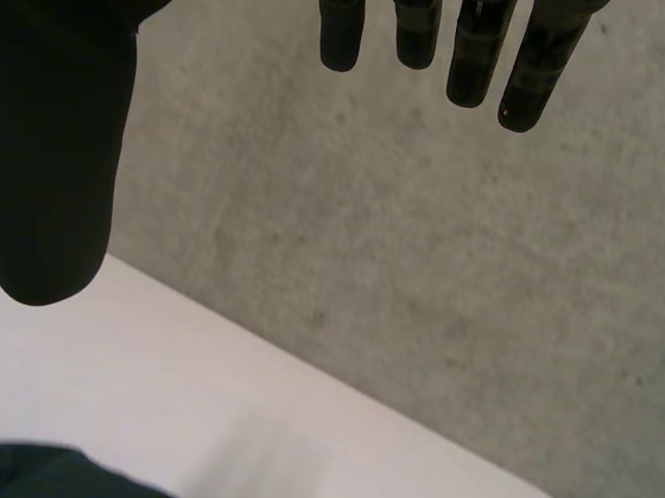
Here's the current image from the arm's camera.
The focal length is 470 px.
<question>Let me know the depth of the surface at (247, 237). I need it in millimetres.</question>
<answer>692 millimetres</answer>
<question>Is the camera more than 1100 millimetres away from the surface at (166, 183)?</question>
<answer>No</answer>
<question>How far off is the surface at (183, 138) from whoever took this picture, in millimetres?</question>
<answer>672 millimetres</answer>
